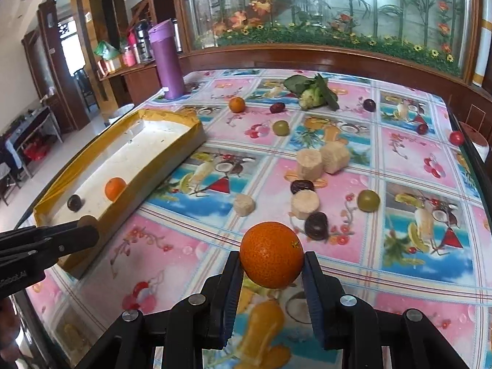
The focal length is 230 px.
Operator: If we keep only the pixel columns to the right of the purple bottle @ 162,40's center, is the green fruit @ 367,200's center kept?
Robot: Yes.
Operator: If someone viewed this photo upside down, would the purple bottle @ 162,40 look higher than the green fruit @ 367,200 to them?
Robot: No.
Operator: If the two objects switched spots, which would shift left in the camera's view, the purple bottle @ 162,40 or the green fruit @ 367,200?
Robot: The green fruit.
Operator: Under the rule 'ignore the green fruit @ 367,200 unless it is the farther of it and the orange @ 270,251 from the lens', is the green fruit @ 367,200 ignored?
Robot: No.
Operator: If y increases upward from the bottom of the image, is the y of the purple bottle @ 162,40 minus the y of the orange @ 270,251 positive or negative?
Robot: Positive.
